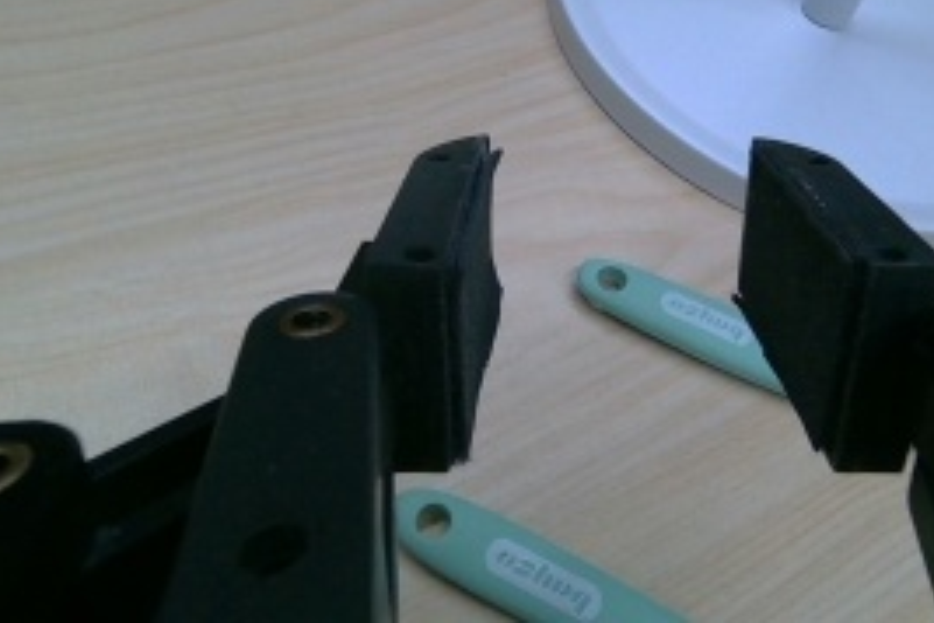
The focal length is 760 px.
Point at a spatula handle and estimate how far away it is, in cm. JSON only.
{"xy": [676, 316], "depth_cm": 19.4}
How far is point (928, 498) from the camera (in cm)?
7.4
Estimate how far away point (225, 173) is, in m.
0.203
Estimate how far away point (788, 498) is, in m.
0.178
